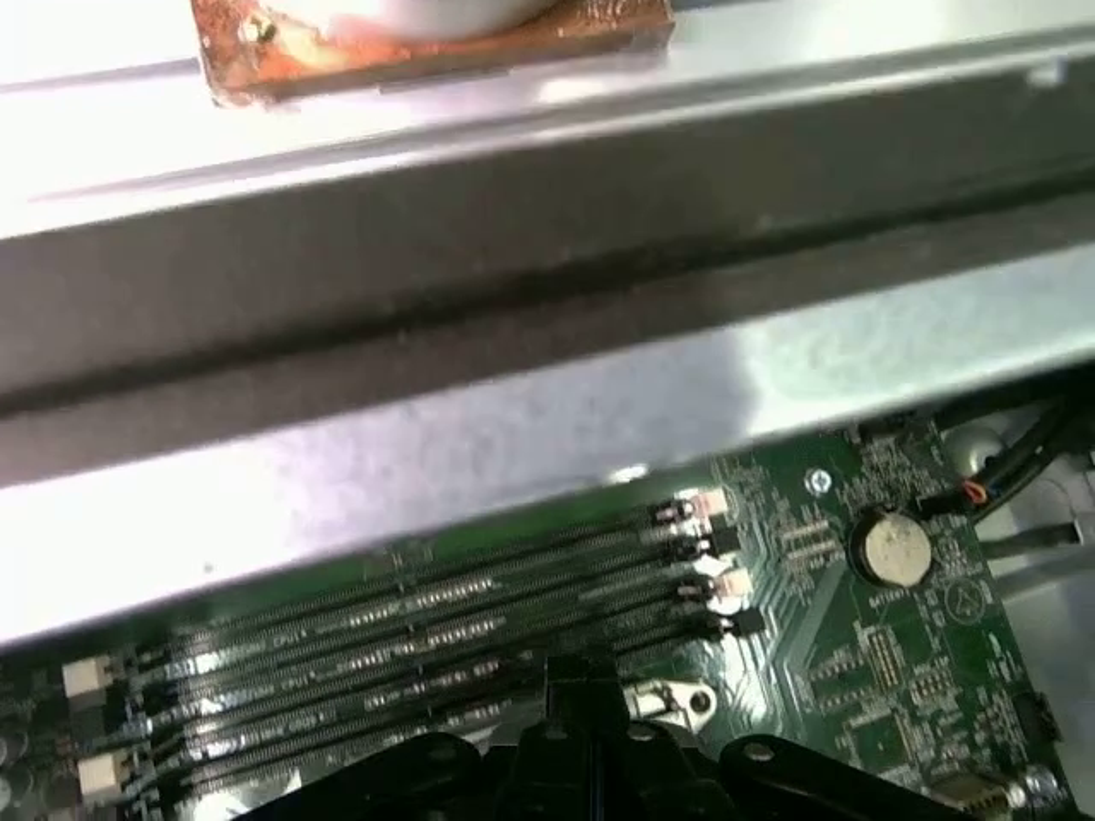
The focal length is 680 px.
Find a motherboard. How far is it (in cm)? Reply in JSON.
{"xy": [770, 590], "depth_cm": 18.6}
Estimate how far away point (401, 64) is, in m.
0.217
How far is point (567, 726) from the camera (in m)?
0.111
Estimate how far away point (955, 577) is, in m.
0.195
